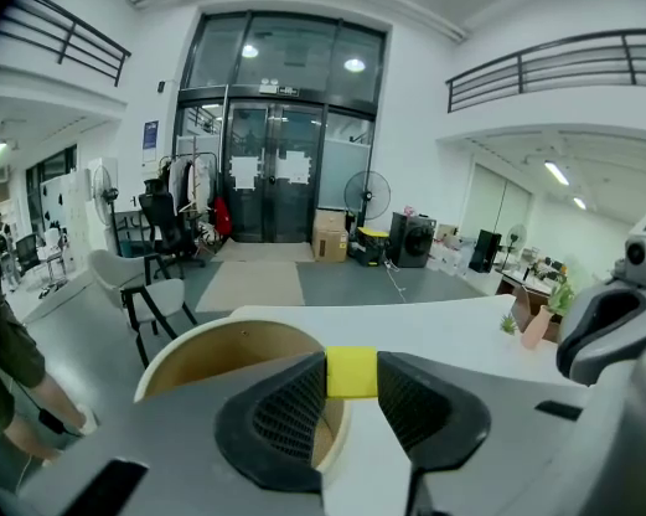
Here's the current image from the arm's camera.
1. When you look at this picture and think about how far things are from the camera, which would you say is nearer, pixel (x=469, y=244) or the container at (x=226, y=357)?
container at (x=226, y=357)
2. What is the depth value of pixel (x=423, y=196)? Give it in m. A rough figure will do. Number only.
3.2
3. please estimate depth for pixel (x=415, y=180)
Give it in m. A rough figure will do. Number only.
3.1
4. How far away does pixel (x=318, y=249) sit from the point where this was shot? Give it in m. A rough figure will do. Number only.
2.8
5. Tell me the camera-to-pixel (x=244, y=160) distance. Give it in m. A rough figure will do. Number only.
2.9
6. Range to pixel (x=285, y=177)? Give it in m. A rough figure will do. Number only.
3.1
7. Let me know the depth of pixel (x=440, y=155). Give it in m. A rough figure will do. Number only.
3.0
